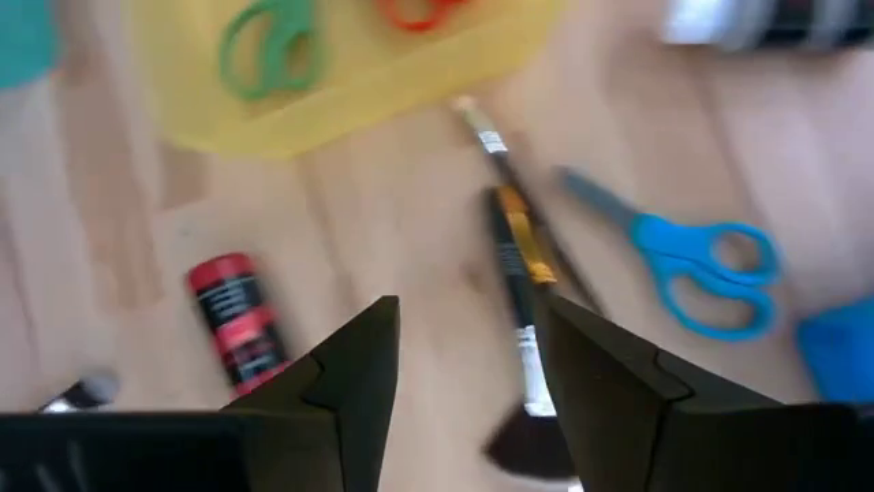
### If a vertical crop line were drawn between the blue-handled scissors at 675,246 and the red scissors at 429,21, which side, left or right, should you keep to retain the blue-handled scissors at 675,246?
Right.

### To move the view from the red scissors at 429,21 over to the blue-handled scissors at 675,246, should the camera pan left or right?
Right.

### Going from the bottom of the image toward the top, which do you get to later: the blue-handled scissors at 675,246 or the red scissors at 429,21?
The red scissors.

